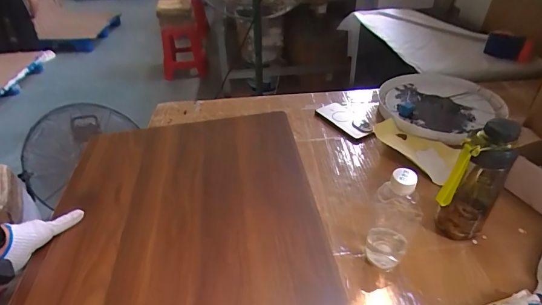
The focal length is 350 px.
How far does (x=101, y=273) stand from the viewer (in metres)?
0.557

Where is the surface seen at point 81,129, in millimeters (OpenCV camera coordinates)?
(-884, -106, 1613)

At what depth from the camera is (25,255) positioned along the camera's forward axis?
0.583 m

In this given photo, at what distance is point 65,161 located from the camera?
1.588 metres

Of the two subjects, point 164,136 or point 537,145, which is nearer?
point 537,145

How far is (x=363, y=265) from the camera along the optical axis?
564mm

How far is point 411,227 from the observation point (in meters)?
0.535

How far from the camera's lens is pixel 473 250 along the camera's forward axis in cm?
60.4

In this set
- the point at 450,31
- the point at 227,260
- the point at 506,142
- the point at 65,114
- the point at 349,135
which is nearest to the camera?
the point at 506,142

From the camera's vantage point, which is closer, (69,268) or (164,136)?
(69,268)

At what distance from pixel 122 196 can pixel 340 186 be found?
0.455 metres

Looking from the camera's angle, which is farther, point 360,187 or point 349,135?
point 349,135

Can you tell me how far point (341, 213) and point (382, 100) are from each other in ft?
1.560

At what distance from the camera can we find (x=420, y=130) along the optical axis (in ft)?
2.812

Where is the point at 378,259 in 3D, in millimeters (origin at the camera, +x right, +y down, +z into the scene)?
(177, 176, 564)

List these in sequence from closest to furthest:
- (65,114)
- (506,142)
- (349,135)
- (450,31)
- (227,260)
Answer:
1. (506,142)
2. (227,260)
3. (349,135)
4. (450,31)
5. (65,114)

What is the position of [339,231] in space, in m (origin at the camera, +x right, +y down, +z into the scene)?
(0.125, 0.143, 0.626)

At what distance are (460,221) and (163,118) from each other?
2.536ft

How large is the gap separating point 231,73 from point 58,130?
4.125 ft

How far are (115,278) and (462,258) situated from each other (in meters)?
0.584

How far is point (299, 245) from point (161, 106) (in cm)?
63.4

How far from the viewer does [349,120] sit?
0.941 m

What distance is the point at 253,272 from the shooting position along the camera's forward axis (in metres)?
0.559
